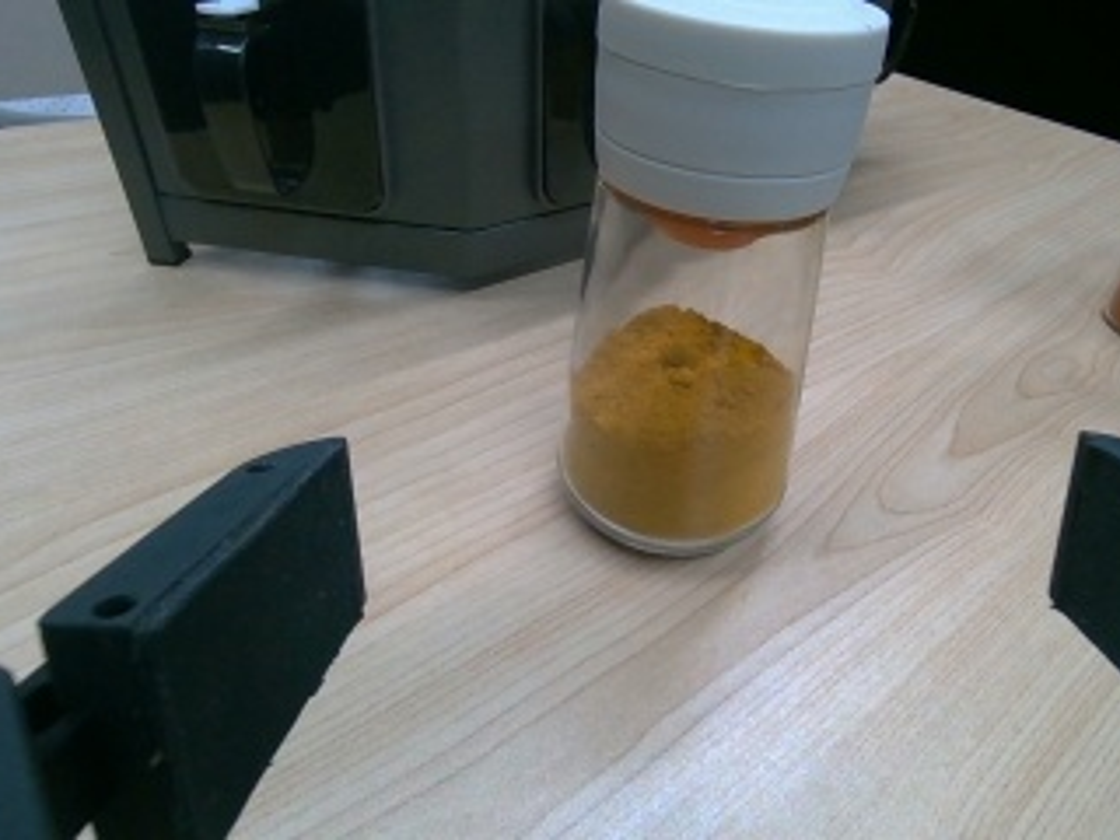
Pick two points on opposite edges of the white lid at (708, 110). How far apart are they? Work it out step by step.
True size ~ 5.3 cm
Endpoints: (596, 110), (866, 110)
Size in pixels = 866 - 596 = 270 px
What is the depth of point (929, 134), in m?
0.556
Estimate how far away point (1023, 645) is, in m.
0.197
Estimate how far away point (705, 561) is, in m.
0.212
